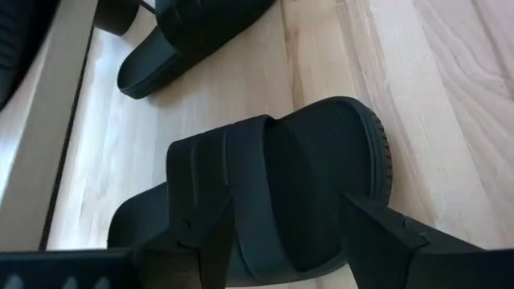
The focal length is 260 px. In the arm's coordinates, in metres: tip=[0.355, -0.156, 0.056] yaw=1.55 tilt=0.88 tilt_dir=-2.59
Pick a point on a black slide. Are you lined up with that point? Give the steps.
Black slide: pixel (297, 160)
Spot straight below the gripper: (317, 203)
Offset right in the image ≈ -0.009 m
Offset up in the image ≈ 0.025 m
Image right, in the arm's axes = (cos(yaw), sin(yaw)) = (cos(1.55), sin(1.55)) = (0.021, 1.000)
Image up, in the arm's axes = (-sin(yaw), cos(yaw)) = (-1.000, 0.021)
Move = offset right × image right + offset up × image up = -0.009 × (0.021, 1.000) + 0.025 × (-1.000, 0.021) = (-0.025, -0.008) m
New position = tip + move = (0.355, -0.156) + (-0.025, -0.008) = (0.330, -0.164) m
Length of the move = √((-0.025)² + (-0.008)²) = 0.026 m
Lined up (within 0.02 m)? 0.026 ≥ 0.02, so no
